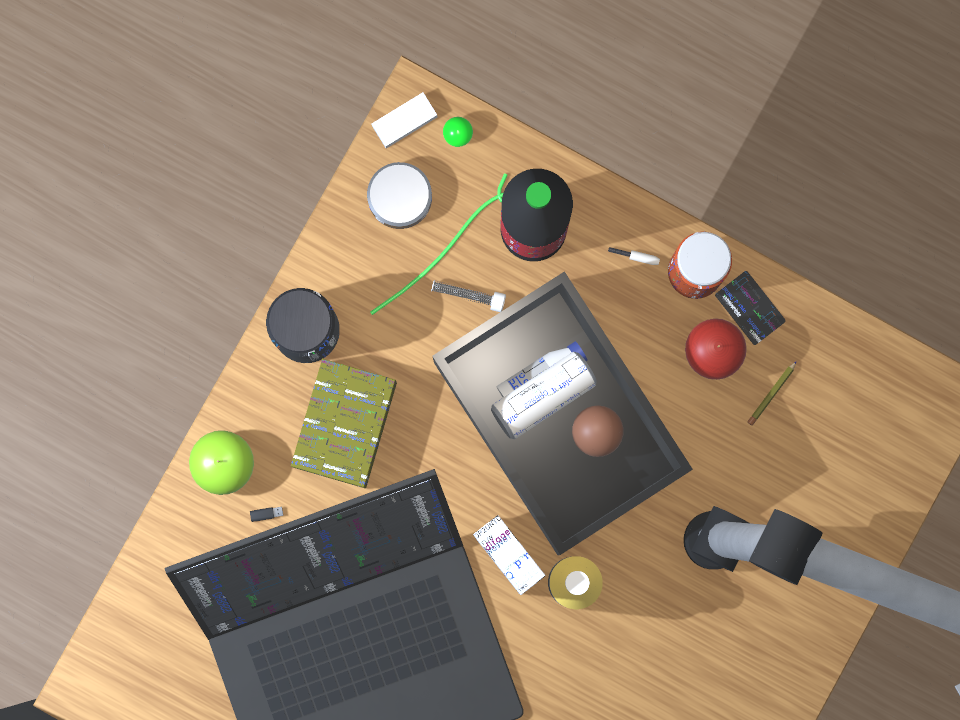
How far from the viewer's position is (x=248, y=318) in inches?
164.97

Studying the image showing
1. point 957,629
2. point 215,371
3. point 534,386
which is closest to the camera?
point 957,629

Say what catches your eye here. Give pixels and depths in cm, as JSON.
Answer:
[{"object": "jar", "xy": [303, 325], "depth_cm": 327.6}, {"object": "block", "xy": [404, 120], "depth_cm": 341.0}]

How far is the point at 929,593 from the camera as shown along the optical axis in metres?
2.829

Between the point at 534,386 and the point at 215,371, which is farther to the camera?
the point at 215,371

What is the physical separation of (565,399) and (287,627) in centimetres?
47.0

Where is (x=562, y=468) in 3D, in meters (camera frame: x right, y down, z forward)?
(0.108, 0.142, 3.388)

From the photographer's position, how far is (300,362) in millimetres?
3392

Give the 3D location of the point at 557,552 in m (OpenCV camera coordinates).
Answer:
(0.099, 0.246, 3.309)

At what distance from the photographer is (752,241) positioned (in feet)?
13.777

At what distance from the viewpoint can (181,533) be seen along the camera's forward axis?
11.107 ft

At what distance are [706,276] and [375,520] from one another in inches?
20.40

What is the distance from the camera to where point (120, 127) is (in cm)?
421.6

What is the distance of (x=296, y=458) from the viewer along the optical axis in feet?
10.933

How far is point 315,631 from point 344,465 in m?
0.223

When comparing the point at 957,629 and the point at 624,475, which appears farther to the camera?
the point at 624,475

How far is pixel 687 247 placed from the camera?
3267 mm

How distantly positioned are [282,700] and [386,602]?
0.185 m
